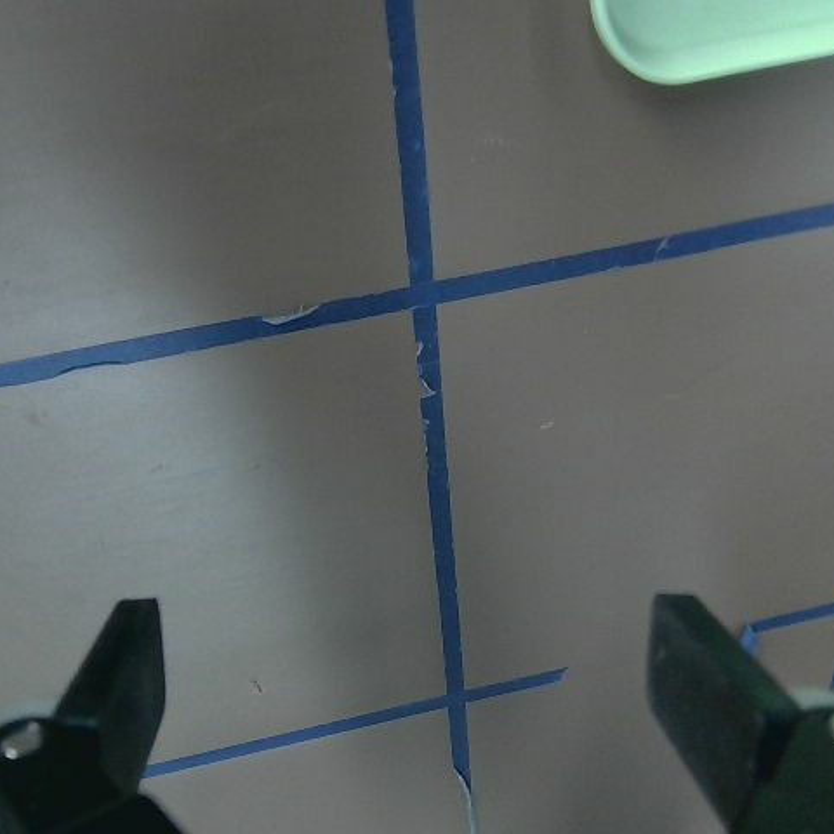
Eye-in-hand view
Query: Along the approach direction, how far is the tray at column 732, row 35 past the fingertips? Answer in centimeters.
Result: 16.6
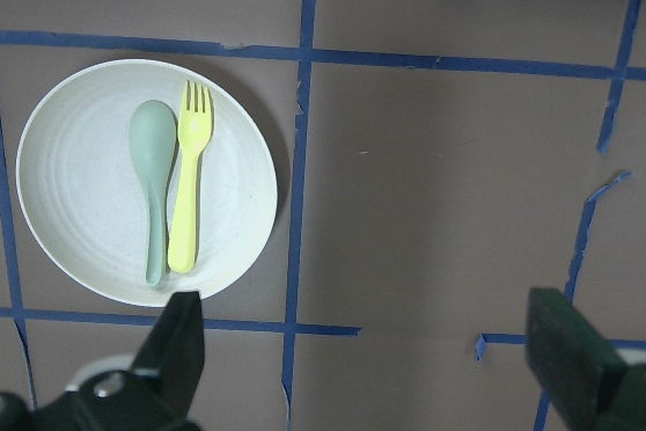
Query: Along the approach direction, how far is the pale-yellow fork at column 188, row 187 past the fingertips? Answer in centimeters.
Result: 26.7
